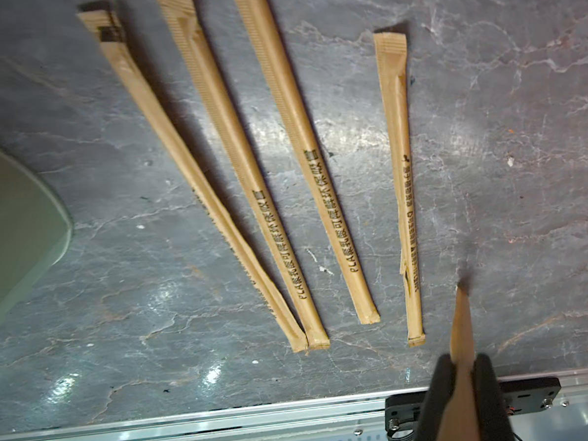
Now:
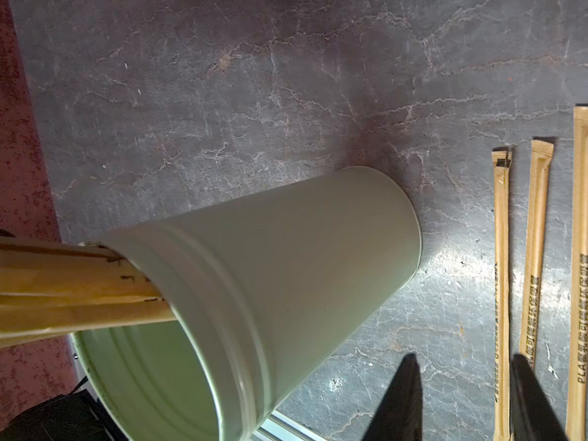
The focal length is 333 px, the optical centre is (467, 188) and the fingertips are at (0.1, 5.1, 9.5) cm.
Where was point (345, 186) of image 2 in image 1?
out of view
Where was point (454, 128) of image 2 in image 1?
out of view
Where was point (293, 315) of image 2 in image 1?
out of view
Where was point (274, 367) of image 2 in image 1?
out of view
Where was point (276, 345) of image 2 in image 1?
out of view
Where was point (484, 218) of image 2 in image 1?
[140, 130]
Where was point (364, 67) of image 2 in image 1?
out of view
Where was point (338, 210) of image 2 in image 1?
out of view
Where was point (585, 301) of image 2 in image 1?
[330, 200]
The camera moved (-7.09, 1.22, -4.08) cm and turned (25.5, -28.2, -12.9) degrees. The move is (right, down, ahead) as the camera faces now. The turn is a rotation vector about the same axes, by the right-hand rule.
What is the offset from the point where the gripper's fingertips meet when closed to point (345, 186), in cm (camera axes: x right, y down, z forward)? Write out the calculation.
Same point in image 1: out of view, so can't triangulate
Depth by eye ≈ 22.8 cm
Right of the camera = (x − centre x) × depth ÷ focal length = (345 − 467) × 22.8 ÷ 333 = -8.4 cm
Down from the camera = (y − centre y) × depth ÷ focal length = (186 − 188) × 22.8 ÷ 333 = -0.1 cm
From the fingertips = (right, down, depth) − fingertips = (-8.4, -0.1, 22.8) − (0.1, 5.1, 9.5) = (-8.5, -5.2, 13.3) cm
Between the fingers? no
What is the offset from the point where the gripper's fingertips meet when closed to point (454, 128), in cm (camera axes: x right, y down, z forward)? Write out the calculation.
Same point in image 1: out of view, so can't triangulate
Depth by eye ≈ 23.5 cm
Right of the camera ≈ -1.0 cm
Down from the camera ≈ -3.9 cm
From the fingertips = (right, down, depth) − fingertips = (-1.0, -3.9, 23.5) − (0.1, 5.1, 9.5) = (-1.1, -9.0, 14.0) cm
Between the fingers? no
